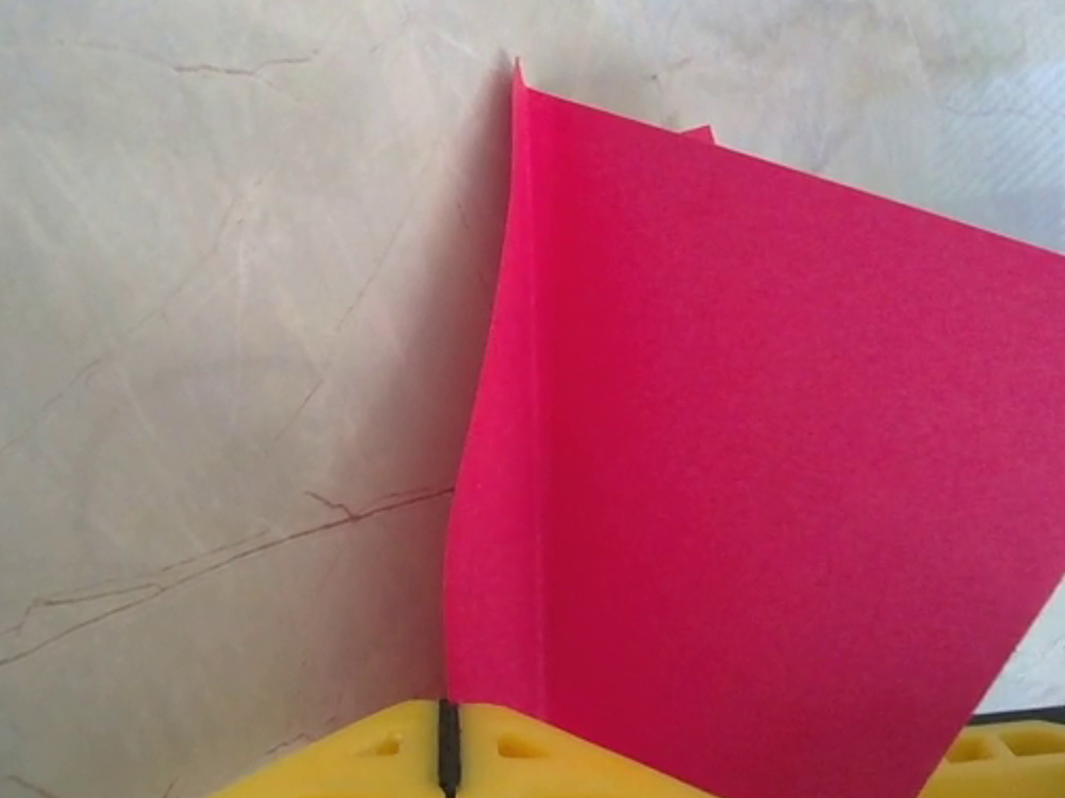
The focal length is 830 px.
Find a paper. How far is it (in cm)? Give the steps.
Location: (799, 450)
Opposite edges: (474, 424), (1037, 607)
Size in pixels = √((1037 − 474)² + (607 − 424)²) = 592 px
Actual size ≈ 7.6 cm
Distance = focal length × actual size ÷ size in pixels = 830 × 7.6 ÷ 592 = 10.7 cm
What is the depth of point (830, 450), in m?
0.108
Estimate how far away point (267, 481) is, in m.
0.096
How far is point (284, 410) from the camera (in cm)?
9.7
